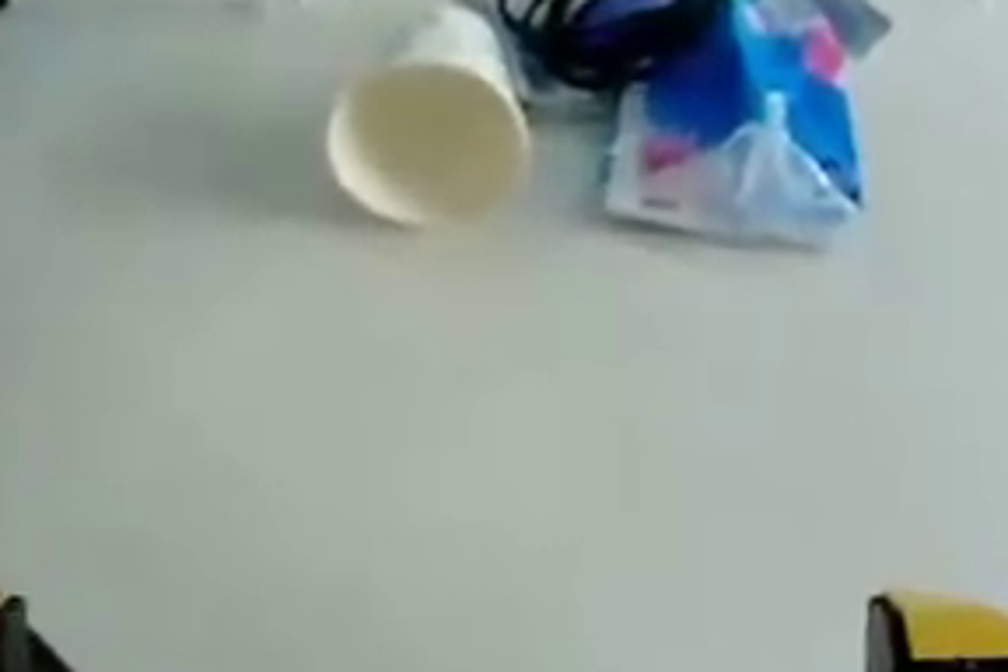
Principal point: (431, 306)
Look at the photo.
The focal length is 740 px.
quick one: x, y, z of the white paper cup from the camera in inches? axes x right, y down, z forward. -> -0.3, -2.1, 10.6
